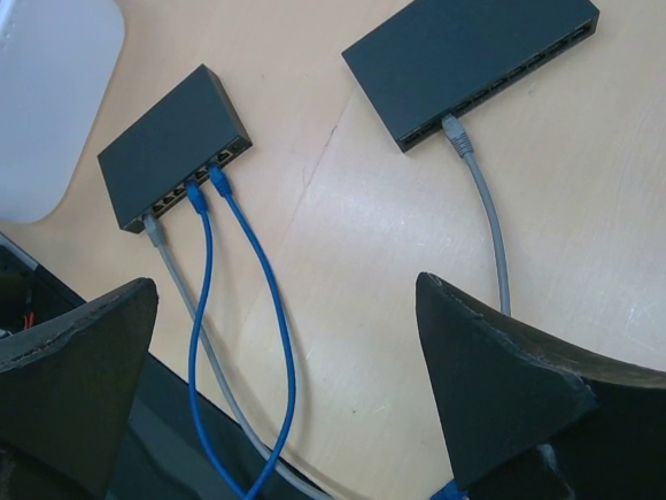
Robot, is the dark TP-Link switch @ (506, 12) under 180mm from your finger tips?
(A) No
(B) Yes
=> (A) No
